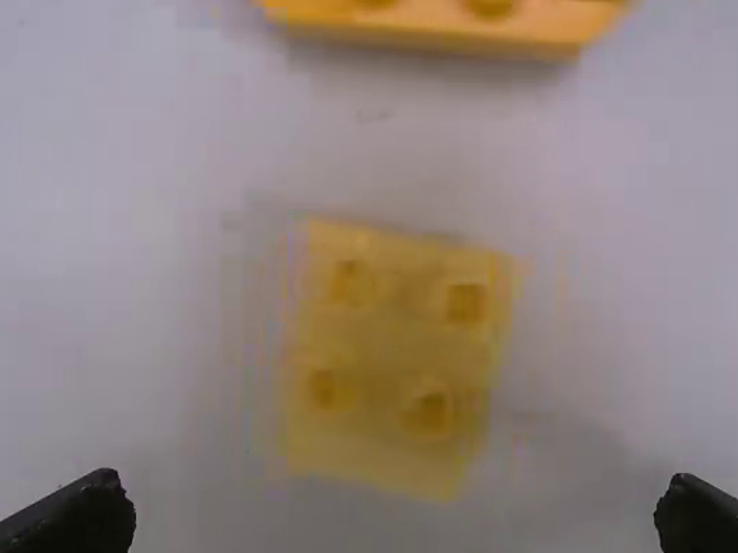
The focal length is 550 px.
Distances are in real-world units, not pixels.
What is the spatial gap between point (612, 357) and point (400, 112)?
5.9 cm

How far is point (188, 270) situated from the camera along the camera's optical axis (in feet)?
0.346

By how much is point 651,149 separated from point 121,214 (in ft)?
0.320

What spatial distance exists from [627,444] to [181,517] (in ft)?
0.298

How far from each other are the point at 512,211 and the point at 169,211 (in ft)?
0.209

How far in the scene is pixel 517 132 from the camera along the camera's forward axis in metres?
0.097

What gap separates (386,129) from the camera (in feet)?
0.325

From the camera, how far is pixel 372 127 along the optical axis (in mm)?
99

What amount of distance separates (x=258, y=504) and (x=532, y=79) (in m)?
0.096

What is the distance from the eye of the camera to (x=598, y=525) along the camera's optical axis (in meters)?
0.104

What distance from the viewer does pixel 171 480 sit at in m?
0.111

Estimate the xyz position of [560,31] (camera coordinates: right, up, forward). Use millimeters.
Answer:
(27, 34, 77)

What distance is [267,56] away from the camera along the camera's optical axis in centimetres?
10.0

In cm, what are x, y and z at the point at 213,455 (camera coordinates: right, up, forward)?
(-3.1, -3.6, 11.0)

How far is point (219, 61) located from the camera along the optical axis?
0.100 m

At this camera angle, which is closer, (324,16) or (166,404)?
(324,16)

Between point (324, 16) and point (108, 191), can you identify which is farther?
point (108, 191)

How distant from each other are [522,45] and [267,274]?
58mm

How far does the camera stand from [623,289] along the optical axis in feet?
0.323

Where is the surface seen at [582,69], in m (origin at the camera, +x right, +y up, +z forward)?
(0.037, 0.036, 0.095)

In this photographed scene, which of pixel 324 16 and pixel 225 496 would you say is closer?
pixel 324 16
